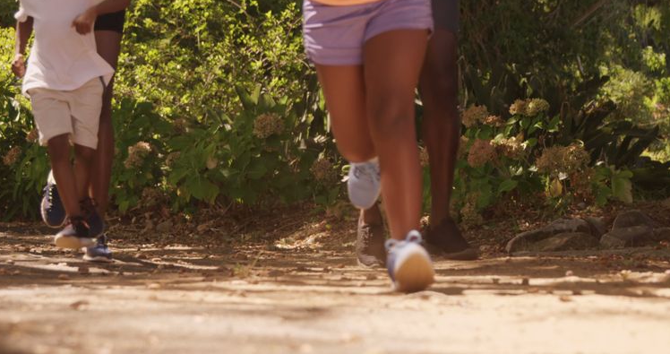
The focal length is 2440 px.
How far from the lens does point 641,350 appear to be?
524 centimetres

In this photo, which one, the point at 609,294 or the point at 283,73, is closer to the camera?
the point at 609,294

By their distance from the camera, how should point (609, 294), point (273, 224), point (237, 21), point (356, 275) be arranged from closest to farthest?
point (609, 294) → point (356, 275) → point (273, 224) → point (237, 21)

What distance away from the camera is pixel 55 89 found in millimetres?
11082

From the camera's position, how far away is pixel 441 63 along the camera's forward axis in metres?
10.4

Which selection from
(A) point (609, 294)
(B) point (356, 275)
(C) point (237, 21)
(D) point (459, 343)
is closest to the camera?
(D) point (459, 343)

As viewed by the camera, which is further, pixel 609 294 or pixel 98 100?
pixel 98 100

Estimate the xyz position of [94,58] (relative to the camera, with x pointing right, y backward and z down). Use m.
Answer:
(-1.11, -11.25, -0.54)

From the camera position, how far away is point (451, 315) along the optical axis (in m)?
6.56

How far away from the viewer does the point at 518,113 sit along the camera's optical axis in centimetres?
1425

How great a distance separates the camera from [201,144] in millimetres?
16445

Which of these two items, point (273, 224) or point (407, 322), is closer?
point (407, 322)

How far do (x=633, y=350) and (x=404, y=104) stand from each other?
298 cm

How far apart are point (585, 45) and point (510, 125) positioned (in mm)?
5182

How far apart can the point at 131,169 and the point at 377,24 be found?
885 cm

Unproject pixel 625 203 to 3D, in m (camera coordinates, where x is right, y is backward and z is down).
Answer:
(1.69, -14.21, 0.16)

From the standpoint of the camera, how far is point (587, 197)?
14.2 metres

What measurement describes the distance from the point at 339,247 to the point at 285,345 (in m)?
8.93

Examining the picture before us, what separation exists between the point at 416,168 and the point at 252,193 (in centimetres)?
783

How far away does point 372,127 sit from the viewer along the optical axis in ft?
26.9

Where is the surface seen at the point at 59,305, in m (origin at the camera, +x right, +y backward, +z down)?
(-0.79, -7.00, 0.37)

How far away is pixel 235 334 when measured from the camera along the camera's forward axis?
5.71 meters

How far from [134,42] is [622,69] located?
693 centimetres
